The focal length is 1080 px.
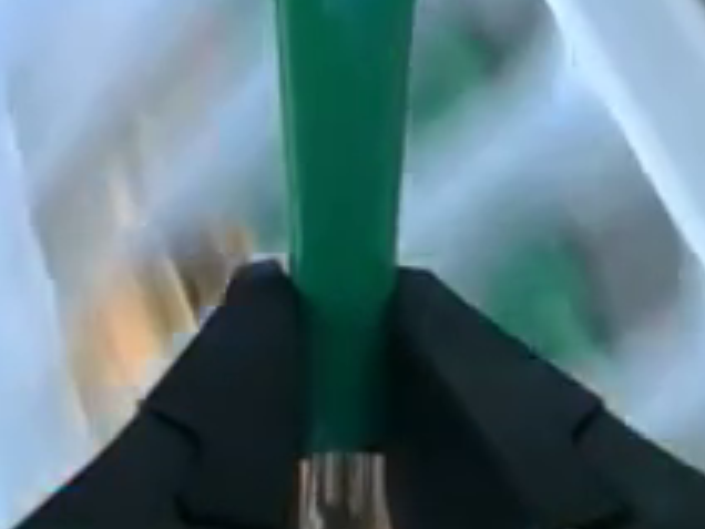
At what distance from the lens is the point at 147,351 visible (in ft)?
1.11

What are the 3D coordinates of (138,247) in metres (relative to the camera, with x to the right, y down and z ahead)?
(-0.070, -0.006, 0.346)

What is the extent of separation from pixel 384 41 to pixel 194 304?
0.26m

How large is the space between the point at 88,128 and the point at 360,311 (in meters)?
0.30

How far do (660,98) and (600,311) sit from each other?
64 millimetres

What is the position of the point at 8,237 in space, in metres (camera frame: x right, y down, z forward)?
(-0.133, -0.010, 0.408)

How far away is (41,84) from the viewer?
399 millimetres

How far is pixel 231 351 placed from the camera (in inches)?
3.22

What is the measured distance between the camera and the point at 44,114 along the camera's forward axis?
398 millimetres

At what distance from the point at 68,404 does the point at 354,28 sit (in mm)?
329

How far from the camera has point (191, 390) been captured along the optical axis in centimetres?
7.5

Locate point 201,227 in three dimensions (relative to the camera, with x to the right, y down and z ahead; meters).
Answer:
(-0.048, -0.012, 0.336)

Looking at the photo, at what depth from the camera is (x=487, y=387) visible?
0.08 m

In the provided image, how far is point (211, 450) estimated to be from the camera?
0.07 meters

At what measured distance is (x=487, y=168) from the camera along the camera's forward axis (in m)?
0.24

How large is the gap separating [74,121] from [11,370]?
3.64 inches

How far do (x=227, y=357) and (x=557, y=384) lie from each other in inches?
0.93

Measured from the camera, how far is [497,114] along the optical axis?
0.23 m
